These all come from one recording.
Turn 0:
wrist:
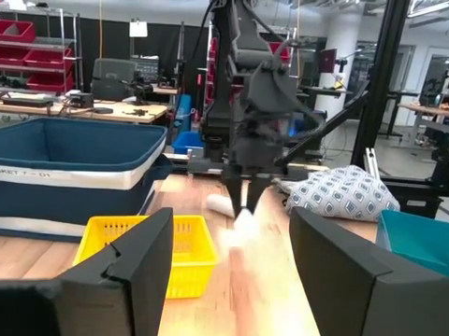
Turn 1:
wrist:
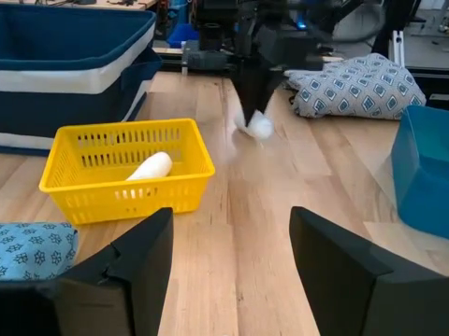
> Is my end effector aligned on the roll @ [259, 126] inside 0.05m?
no
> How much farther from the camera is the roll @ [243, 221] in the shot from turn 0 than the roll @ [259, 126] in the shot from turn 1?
0.066m
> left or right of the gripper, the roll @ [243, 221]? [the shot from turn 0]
right
